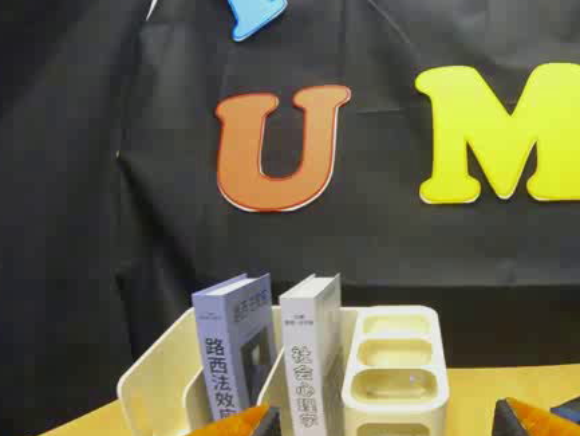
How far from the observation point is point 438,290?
0.729 m

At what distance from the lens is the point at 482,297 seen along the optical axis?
2.279 ft

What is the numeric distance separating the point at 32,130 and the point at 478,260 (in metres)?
1.010

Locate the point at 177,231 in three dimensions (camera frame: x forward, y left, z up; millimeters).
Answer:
(945, 258, -33)

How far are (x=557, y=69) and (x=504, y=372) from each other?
2.141 ft

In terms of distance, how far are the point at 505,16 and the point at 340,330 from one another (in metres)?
0.749

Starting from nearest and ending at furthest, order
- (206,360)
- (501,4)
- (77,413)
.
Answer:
1. (206,360)
2. (501,4)
3. (77,413)

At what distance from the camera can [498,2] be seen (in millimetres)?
698

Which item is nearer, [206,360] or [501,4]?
[206,360]

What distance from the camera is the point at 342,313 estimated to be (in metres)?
0.544

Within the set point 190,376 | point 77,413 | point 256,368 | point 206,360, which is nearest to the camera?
point 206,360

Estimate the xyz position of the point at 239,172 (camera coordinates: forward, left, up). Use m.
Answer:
(0.915, 0.113, 0.111)

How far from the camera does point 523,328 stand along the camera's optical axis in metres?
0.664

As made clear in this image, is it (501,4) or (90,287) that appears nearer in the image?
(501,4)

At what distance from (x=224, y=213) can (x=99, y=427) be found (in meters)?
0.557

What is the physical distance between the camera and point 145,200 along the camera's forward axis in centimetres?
98.1

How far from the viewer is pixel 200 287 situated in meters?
0.923

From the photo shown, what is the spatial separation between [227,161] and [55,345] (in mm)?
635

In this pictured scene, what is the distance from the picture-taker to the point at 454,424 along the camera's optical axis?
467 mm

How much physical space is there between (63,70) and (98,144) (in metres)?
0.236

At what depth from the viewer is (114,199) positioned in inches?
39.34

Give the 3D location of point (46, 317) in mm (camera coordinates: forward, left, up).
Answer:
(848, 582, -245)

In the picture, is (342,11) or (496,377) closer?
(496,377)
